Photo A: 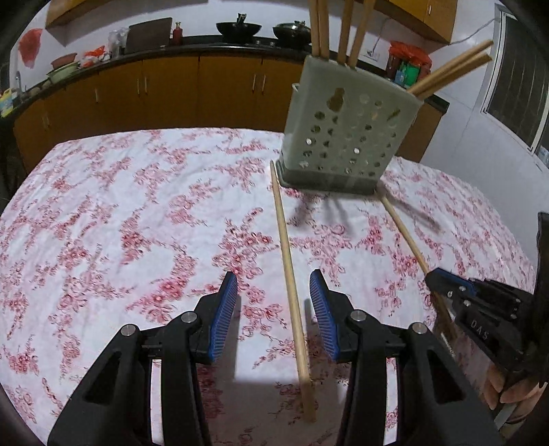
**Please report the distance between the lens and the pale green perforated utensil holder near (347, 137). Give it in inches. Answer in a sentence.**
In this image, the depth of the pale green perforated utensil holder near (347, 137) is roughly 7.7 inches.

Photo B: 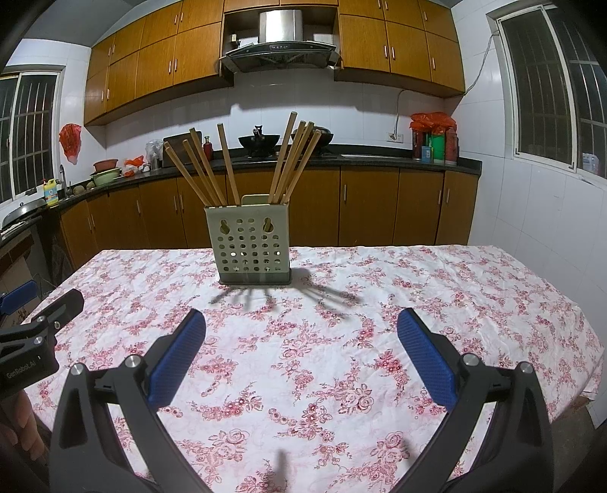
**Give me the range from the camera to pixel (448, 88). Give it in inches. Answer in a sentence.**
As far as I can tell, pixel (448, 88) is 52.5 inches from the camera.

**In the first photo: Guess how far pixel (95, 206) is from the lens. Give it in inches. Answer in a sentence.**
Pixel (95, 206) has a depth from the camera of 6.6 inches.

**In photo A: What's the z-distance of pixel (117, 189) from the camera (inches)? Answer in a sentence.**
The depth of pixel (117, 189) is 7.5 inches.

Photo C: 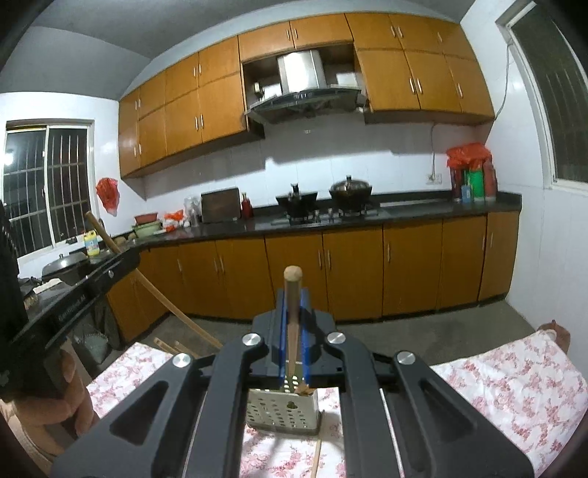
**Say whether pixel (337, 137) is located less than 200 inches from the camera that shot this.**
yes

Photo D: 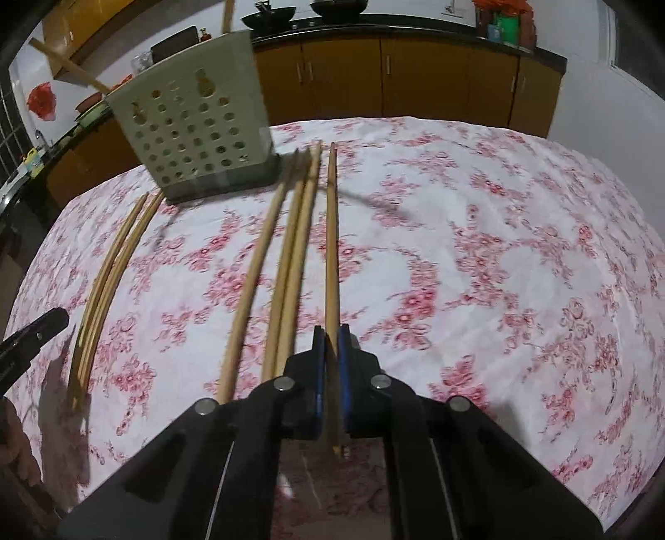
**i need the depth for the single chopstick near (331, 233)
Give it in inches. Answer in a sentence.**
The single chopstick near (331, 233) sits 6.8 inches from the camera.

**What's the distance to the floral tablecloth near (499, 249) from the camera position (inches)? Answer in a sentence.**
The distance between the lens and the floral tablecloth near (499, 249) is 6.0 inches.

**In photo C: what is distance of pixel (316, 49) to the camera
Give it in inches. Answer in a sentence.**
Pixel (316, 49) appears at a camera distance of 50.4 inches.

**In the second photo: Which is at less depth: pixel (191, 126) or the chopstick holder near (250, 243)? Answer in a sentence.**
Looking at pixel (191, 126) and the chopstick holder near (250, 243), the camera sits closer to the chopstick holder near (250, 243).

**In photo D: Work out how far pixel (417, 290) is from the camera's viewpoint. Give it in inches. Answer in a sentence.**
The camera is separated from pixel (417, 290) by 5.6 inches.

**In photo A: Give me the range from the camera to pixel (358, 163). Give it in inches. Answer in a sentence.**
The estimated depth of pixel (358, 163) from the camera is 8.7 inches.

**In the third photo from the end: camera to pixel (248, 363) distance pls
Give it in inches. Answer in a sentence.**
Looking through the camera, pixel (248, 363) is about 9.6 inches away.

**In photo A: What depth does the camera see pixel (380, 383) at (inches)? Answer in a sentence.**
Seen from the camera, pixel (380, 383) lies at a depth of 1.7 inches.

